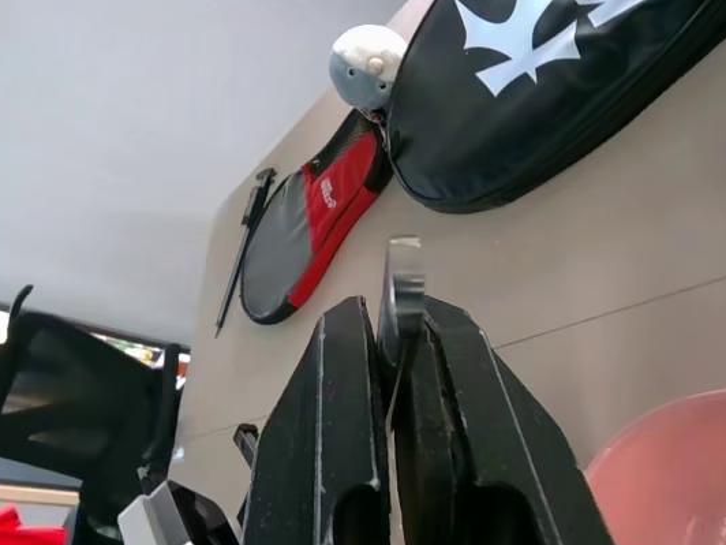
i need the depth for the spoon near column 401, row 291
[A] 7.1 centimeters
[B] 3.3 centimeters
[C] 0.7 centimeters
[D] 1.5 centimeters
Answer: A
camera to the bench near column 610, row 260 distance pls
[A] 14.1 centimeters
[B] 28.4 centimeters
[C] 57.0 centimeters
Answer: B
What depth does the camera see the black racket cover near column 554, row 68 at?
[A] 31.4 centimeters
[B] 46.0 centimeters
[C] 67.3 centimeters
[D] 21.5 centimeters
Answer: A
What's the depth of point column 322, row 279 in this frame?
[A] 53.3 centimeters
[B] 37.0 centimeters
Answer: A
What distance separates the dark caliper near column 254, row 206 from the camera?
[A] 43.5 centimeters
[B] 73.7 centimeters
Answer: B
